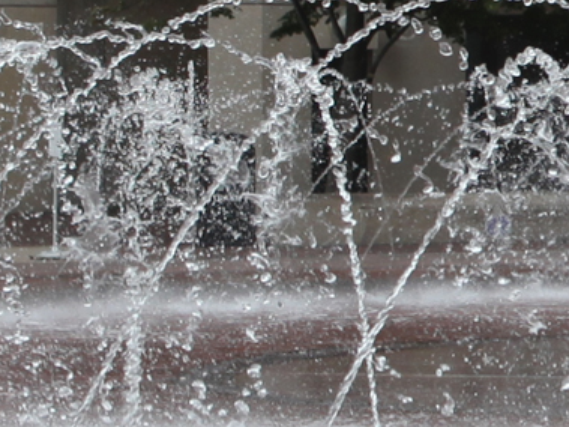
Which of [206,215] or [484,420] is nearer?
[484,420]

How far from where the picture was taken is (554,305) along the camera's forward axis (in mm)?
36973

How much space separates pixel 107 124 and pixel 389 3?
7677 millimetres

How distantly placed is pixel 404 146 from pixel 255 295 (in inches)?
1288

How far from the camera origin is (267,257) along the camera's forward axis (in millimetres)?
50608

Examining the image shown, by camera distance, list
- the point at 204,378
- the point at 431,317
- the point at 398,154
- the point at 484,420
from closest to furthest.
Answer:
the point at 484,420
the point at 204,378
the point at 431,317
the point at 398,154

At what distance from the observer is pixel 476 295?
131ft

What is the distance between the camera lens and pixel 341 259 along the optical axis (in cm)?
5031

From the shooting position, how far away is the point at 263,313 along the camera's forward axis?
116 feet

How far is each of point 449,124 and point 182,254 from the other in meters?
22.3

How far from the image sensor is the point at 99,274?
4691 centimetres

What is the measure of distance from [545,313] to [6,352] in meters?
7.70

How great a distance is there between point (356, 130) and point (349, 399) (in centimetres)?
4178

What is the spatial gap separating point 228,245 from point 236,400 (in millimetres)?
30346

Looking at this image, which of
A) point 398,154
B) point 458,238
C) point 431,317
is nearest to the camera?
point 431,317

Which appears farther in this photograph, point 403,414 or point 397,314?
point 397,314

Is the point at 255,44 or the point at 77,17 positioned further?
the point at 77,17

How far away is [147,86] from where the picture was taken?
6789cm

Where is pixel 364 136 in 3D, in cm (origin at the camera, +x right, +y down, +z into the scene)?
(126, -122, 6678)

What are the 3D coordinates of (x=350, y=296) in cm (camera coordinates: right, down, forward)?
(62, 78, 3934)

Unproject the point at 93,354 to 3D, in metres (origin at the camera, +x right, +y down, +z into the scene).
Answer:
(-1.30, 0.96, 28.76)

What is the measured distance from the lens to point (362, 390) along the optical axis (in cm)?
2465

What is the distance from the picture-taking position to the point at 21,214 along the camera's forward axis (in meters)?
71.4
